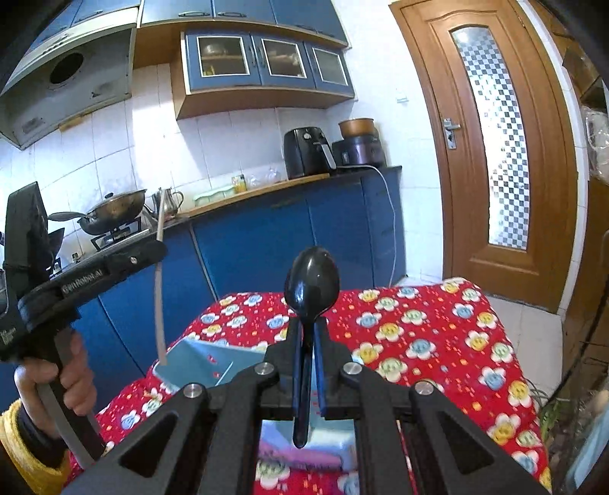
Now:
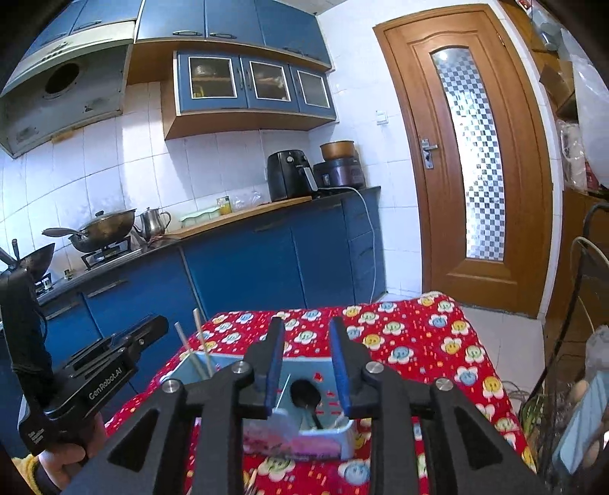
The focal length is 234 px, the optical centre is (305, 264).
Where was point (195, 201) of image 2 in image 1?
[210, 180]
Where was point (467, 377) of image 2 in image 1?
[493, 379]
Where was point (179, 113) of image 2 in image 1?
[189, 92]
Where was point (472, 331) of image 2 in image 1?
[499, 325]
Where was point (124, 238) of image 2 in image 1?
[134, 219]
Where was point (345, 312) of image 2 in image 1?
[361, 296]
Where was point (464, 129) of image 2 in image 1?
[487, 109]
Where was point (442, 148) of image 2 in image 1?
[465, 128]
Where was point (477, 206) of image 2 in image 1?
[501, 191]
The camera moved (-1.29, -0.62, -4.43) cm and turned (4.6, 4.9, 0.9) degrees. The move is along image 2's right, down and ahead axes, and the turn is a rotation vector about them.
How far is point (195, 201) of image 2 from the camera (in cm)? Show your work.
Match in image 1: (210, 180)
Lens distortion: too large to triangulate
Depth ≈ 115.2 cm
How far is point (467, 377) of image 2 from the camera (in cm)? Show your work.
Match in image 1: (493, 379)
Lens distortion: too large to triangulate
Depth ≈ 23.2 cm
